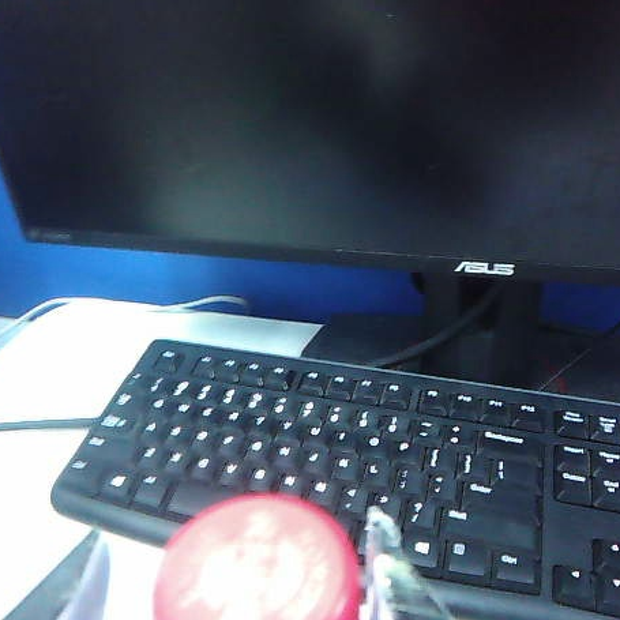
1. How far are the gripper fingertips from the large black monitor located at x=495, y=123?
256 mm
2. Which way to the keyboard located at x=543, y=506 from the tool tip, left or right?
right
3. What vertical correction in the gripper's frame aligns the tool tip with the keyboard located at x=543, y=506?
194 mm down
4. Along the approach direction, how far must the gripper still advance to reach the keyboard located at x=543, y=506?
168 mm
